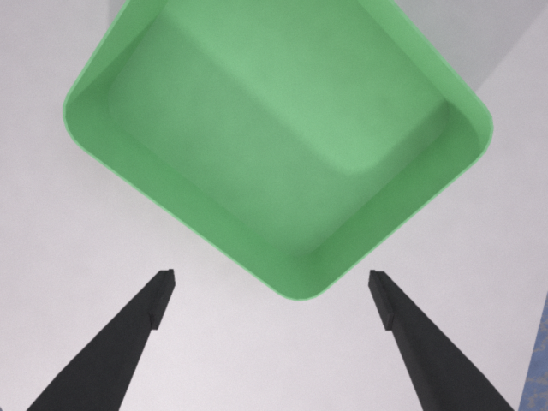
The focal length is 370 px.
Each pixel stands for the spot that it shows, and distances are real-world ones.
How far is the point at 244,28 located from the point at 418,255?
0.279 meters

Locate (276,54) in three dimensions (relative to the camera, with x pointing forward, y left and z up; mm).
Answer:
(309, -2, 126)

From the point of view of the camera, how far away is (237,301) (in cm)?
41.8

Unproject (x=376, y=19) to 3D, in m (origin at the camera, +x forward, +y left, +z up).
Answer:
(0.292, -0.081, 0.147)

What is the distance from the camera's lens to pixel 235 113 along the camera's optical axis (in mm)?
330

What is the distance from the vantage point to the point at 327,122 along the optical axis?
13.07 inches

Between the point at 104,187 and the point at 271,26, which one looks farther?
the point at 104,187

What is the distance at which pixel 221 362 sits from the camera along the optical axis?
45.7 cm

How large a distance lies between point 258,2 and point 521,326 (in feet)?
1.453

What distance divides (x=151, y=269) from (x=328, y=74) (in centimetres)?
26.9

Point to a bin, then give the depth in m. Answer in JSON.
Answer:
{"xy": [278, 126], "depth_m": 0.334}

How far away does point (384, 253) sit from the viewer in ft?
1.278

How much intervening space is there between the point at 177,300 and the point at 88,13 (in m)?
0.292

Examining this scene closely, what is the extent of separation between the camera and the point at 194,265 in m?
0.400

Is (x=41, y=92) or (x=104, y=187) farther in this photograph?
(x=104, y=187)

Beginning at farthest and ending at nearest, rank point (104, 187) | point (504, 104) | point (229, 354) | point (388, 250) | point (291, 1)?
point (229, 354) → point (388, 250) → point (104, 187) → point (504, 104) → point (291, 1)

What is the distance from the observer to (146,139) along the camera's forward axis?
0.341m

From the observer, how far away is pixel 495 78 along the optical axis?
1.041 ft
